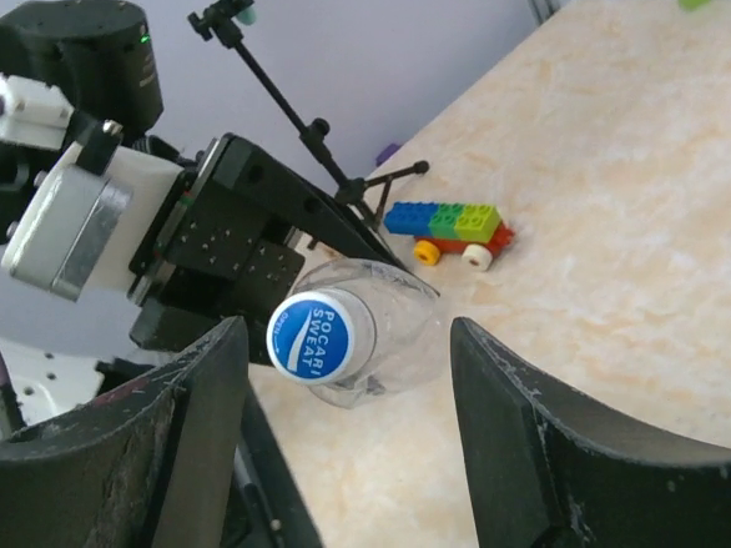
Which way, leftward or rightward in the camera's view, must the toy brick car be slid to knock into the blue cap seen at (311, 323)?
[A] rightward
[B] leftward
B
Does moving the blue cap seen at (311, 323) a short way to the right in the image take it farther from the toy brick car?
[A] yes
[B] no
B
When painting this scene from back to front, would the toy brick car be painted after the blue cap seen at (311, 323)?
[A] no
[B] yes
A
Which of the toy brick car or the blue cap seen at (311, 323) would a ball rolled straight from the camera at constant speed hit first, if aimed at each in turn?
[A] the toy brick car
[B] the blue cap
B
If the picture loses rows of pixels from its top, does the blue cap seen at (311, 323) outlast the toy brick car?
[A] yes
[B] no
A
